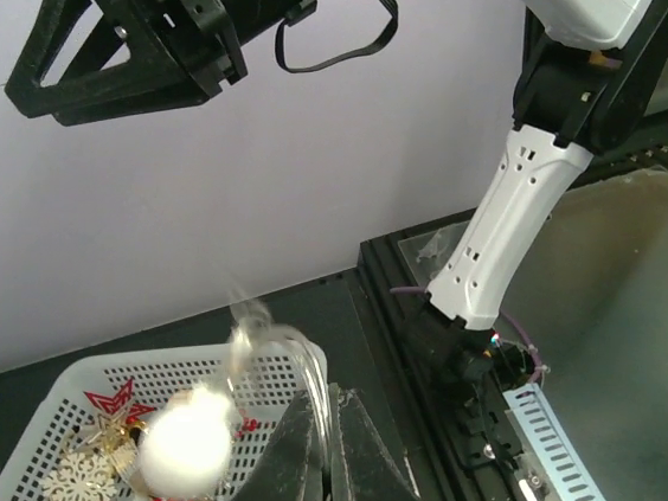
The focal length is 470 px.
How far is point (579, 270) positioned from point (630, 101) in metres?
0.353

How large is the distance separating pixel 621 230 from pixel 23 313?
0.962 meters

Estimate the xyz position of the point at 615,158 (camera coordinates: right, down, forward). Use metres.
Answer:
(0.509, -0.167, 0.843)

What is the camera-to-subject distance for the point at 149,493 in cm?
52.0

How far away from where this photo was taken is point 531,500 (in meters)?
0.465

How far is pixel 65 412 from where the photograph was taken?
0.562m

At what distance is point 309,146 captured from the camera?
67.9 centimetres

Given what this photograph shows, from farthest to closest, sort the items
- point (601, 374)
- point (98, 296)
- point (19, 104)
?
1. point (98, 296)
2. point (601, 374)
3. point (19, 104)

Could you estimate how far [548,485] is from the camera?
18.66 inches

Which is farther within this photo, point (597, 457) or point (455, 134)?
point (455, 134)

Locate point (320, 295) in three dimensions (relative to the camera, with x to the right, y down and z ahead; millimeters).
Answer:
(-22, 72, 752)

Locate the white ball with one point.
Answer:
(188, 442)

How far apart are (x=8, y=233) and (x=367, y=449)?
0.762 meters

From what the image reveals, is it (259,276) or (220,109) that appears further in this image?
(259,276)

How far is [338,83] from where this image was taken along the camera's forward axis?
24.88 inches

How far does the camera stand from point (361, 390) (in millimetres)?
605

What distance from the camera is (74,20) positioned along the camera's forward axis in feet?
0.670

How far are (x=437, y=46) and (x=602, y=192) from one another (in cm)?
38.9
